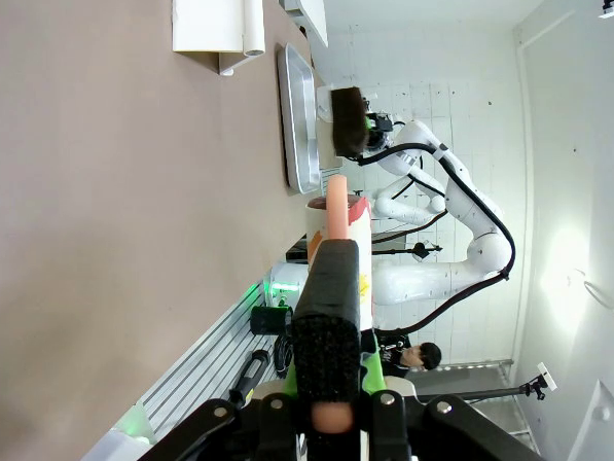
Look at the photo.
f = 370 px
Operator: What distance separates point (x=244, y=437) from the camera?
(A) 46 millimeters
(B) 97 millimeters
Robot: B
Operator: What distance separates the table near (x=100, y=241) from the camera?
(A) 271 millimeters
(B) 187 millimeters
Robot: A
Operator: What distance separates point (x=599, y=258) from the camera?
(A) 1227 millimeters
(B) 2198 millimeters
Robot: B
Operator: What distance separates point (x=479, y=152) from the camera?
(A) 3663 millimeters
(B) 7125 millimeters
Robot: A
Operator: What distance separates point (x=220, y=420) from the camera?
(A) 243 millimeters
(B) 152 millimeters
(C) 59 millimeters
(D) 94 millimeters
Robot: D
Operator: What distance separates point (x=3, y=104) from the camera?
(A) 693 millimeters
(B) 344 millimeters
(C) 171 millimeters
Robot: C
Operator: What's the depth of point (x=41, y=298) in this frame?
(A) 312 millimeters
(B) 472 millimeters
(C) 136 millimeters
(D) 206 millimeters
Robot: D
